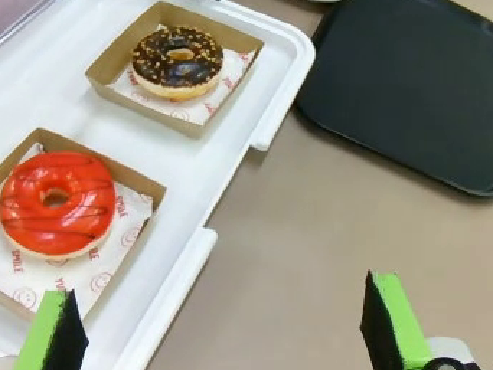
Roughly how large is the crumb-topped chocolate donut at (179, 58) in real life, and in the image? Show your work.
Actual span ≈ 9.1 cm
Opposite edges: (131, 63), (221, 63)
Span in the image = 221 − 131 = 90 px
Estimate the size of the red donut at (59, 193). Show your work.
Actual span ≈ 9.2 cm
Opposite edges: (0, 205), (114, 205)
Span in the image = 114 − 0 = 114 px
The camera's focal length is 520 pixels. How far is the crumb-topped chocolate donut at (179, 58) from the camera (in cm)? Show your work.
Depth = focal length × actual span / span in the image = 520 × 9.1 / 90 = 52.6 cm
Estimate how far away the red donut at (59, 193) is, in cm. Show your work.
Depth = focal length × actual span / span in the image = 520 × 9.2 / 114 = 42.0 cm
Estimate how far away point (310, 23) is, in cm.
62.9
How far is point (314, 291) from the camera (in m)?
0.411
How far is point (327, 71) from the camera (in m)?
0.577
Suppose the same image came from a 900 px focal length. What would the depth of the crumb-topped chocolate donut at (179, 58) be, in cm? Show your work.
Depth = focal length × actual span / span in the image = 900 × 9.1 / 90 = 91.0 cm
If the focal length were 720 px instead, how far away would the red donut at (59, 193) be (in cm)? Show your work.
Depth = focal length × actual span / span in the image = 720 × 9.2 / 114 = 58.1 cm
